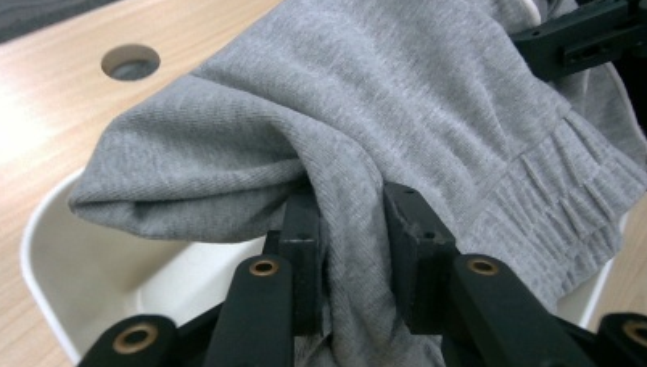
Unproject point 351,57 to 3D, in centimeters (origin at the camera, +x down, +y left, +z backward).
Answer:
(-4.4, -1.0, -12.1)

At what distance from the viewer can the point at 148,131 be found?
0.102 meters

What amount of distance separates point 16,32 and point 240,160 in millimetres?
1633

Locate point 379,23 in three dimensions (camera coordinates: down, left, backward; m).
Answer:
(-0.065, -0.023, -0.142)

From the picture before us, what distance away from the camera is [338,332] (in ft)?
0.283

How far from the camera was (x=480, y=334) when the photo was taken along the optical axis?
0.055m

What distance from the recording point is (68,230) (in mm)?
161

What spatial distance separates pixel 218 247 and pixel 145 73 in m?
0.194

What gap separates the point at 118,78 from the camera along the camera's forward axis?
318 mm

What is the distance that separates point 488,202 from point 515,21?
0.258 feet

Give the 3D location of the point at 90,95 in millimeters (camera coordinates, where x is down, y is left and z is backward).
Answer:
(-74, 196, -291)

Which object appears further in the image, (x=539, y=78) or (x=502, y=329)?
(x=539, y=78)

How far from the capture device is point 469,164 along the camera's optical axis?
131 mm

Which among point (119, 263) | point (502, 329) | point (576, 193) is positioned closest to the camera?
point (502, 329)

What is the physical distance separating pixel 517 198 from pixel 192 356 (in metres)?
0.133

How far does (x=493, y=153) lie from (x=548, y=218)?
1.63 inches

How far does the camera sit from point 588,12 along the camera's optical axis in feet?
0.380

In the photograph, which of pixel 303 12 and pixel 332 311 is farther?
pixel 303 12

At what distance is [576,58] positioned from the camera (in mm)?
124

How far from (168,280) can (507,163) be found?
0.206m

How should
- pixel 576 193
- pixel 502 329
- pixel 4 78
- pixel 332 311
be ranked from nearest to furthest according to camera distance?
pixel 502 329
pixel 332 311
pixel 576 193
pixel 4 78

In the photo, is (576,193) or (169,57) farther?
(169,57)

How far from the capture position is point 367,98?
118 millimetres
